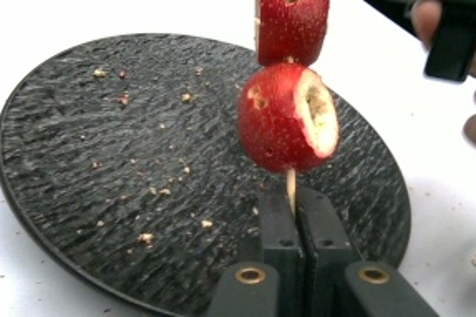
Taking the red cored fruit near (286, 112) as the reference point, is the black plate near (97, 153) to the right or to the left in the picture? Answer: left
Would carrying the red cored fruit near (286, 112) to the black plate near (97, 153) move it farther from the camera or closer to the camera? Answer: farther
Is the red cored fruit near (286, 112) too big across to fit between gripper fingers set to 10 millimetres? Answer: yep
